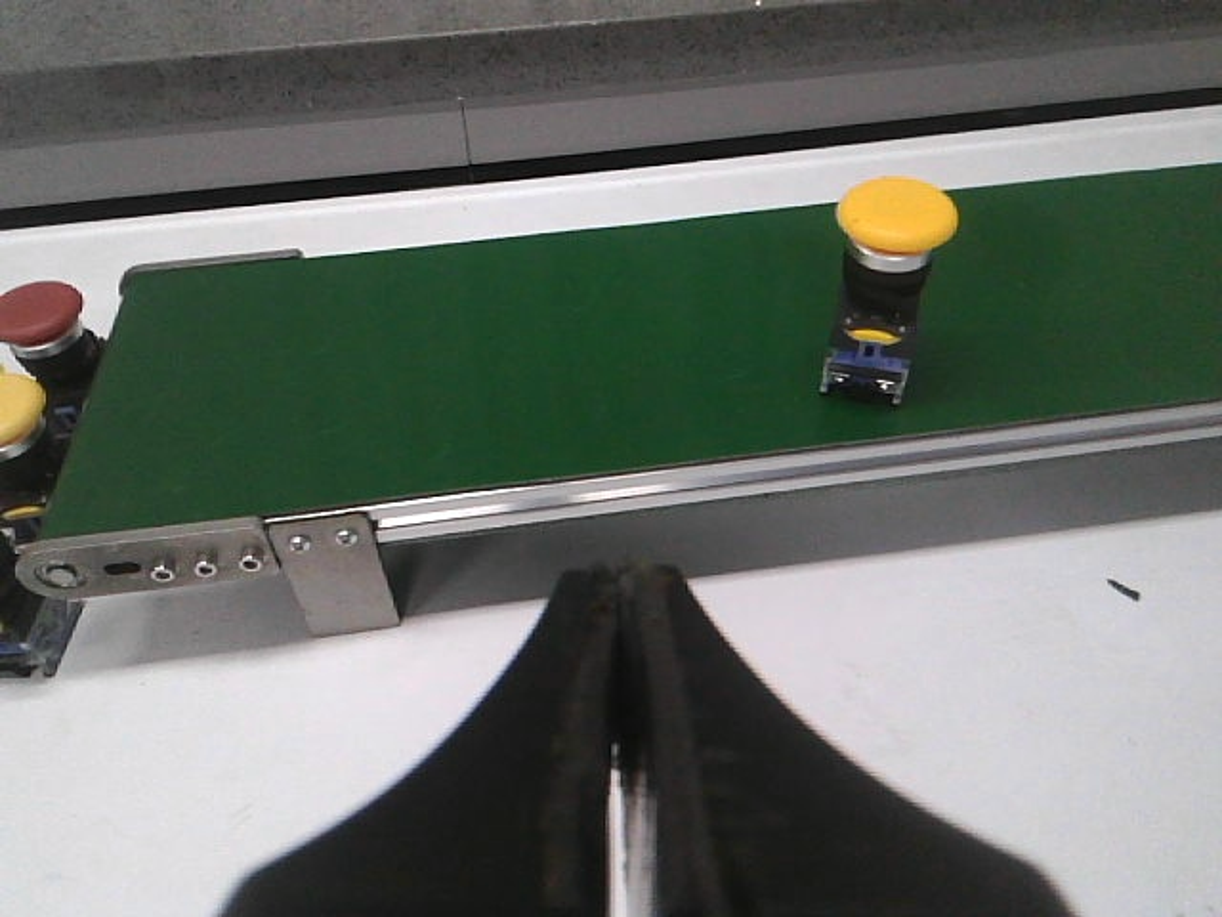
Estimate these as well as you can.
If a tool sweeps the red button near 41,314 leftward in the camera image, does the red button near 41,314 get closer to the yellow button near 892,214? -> no
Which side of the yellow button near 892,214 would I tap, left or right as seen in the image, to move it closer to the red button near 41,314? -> right
